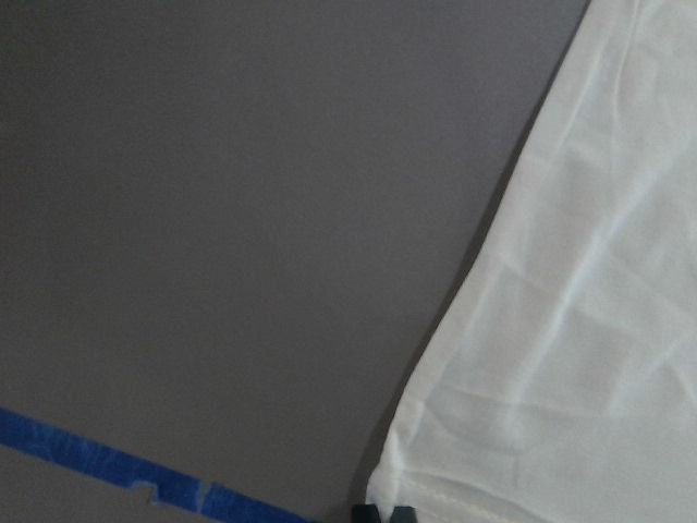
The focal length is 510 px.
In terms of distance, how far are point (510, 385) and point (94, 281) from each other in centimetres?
13.0

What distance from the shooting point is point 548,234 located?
0.518ft

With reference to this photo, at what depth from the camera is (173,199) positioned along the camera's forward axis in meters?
0.147

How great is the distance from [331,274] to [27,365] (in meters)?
0.092

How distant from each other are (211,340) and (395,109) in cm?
8.8

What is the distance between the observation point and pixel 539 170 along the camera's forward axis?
15.6 cm

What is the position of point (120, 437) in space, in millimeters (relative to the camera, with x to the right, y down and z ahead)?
(-68, 51, 150)

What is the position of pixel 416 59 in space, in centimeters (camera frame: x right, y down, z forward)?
(2.0, -6.1, 15.0)

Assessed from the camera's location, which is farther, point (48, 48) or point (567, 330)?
point (567, 330)

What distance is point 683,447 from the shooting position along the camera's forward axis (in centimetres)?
16.9

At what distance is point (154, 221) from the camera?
0.147 meters

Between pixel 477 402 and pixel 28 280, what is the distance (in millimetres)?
138

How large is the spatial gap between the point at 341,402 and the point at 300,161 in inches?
2.92

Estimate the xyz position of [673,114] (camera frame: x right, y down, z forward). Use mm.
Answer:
(102, -47, 159)

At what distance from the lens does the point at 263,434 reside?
0.506 feet

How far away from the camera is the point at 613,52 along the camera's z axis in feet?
0.510

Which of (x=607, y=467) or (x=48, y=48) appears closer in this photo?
(x=48, y=48)

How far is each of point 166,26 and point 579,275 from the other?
144 mm

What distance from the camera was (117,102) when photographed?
0.143m

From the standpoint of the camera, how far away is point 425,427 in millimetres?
158
